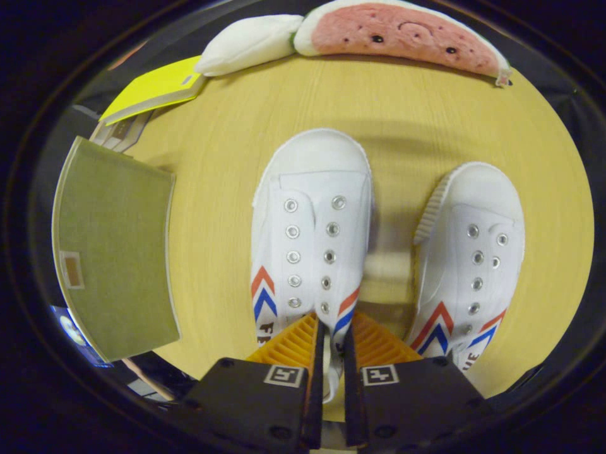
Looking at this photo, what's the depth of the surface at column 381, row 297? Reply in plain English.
The camera is 13.8 centimetres from the surface at column 381, row 297.
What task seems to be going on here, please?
Gripping or moving a shoe
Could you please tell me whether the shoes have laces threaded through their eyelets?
No, they are unlaced
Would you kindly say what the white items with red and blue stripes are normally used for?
Wearing on the feet
